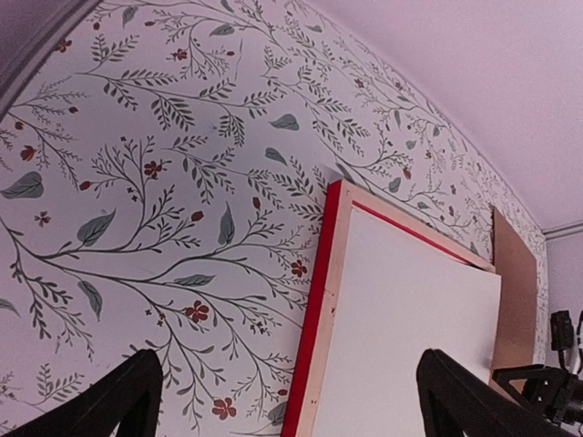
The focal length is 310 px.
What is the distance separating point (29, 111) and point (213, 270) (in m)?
0.186

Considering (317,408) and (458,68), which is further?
(458,68)

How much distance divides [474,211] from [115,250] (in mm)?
495

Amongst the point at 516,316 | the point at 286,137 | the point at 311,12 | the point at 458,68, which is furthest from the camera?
the point at 516,316

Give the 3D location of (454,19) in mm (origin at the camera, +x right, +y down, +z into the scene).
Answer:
(230, -271, 331)

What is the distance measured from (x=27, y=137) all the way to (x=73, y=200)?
63mm

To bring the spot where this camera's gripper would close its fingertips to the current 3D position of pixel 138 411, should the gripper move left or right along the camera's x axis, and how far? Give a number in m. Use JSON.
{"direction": "left", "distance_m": 0.049}

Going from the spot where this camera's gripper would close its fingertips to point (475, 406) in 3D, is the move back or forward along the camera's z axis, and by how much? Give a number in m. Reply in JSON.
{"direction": "back", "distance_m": 0.036}

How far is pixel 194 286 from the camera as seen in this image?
0.206 metres

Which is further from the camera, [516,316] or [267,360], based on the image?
[516,316]

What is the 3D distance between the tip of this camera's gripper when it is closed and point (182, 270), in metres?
0.133

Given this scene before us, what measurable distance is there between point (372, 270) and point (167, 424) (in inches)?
8.51

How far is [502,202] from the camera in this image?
53.5 cm

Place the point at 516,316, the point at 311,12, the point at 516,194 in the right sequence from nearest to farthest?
the point at 311,12, the point at 516,316, the point at 516,194

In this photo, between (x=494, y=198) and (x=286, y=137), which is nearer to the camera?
(x=286, y=137)

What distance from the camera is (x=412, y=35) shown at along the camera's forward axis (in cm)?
37.7

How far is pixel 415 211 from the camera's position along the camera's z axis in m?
0.355

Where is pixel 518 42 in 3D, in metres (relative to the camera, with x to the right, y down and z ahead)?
(0.336, -0.251, 0.319)

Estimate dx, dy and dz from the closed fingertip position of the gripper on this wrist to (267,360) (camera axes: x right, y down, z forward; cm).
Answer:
(-1.7, 6.0, 12.5)

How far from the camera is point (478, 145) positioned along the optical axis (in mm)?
527

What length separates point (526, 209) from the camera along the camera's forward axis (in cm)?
64.5

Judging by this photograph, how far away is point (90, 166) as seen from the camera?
0.605 ft

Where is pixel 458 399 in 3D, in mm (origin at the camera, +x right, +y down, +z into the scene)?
(46, 51, 66)

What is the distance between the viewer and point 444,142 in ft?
1.456

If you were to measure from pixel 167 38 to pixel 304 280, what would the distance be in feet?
0.813

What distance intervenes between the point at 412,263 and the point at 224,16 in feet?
1.082

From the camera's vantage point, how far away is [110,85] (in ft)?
0.663
